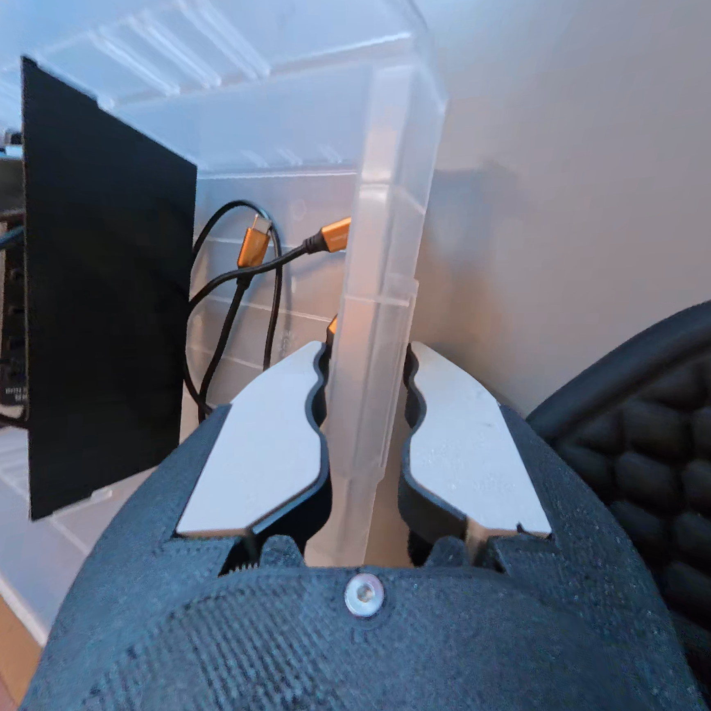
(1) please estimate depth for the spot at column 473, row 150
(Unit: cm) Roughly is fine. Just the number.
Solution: 13
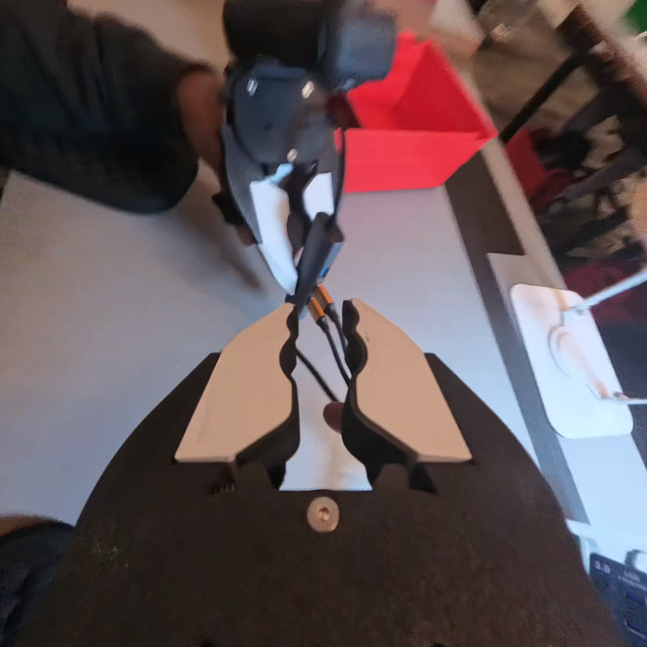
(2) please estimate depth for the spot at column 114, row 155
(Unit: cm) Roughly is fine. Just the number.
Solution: 29
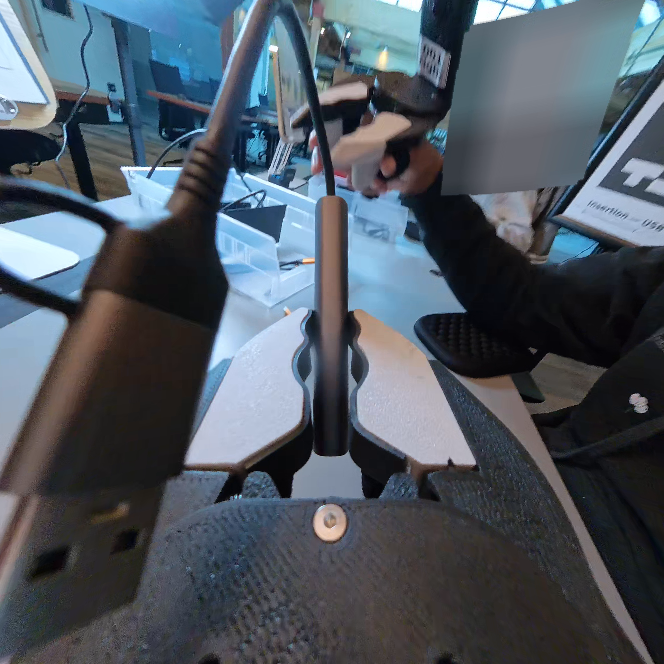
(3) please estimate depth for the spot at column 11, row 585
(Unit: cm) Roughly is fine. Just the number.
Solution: 3
